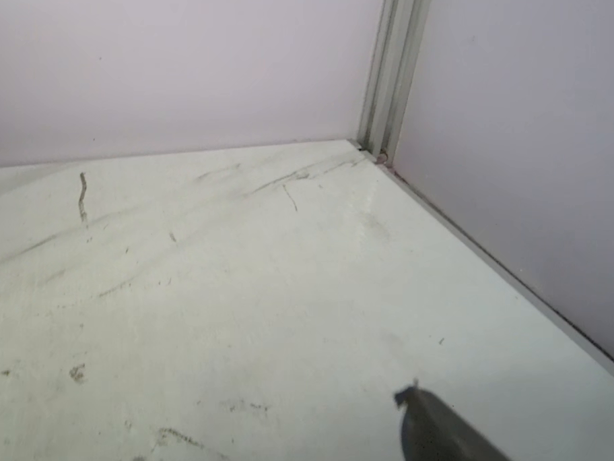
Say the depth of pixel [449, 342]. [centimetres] Its depth is about 30.4 centimetres.
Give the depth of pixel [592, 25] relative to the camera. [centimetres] Depth: 35.4 centimetres.
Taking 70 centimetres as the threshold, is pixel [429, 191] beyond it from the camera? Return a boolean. false
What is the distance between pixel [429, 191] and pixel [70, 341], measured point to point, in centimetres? That's roughly 38.4 centimetres.
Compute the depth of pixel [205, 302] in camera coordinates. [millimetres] Somewhere near 285 millimetres.
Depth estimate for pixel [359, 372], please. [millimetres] I'd say 271 millimetres.
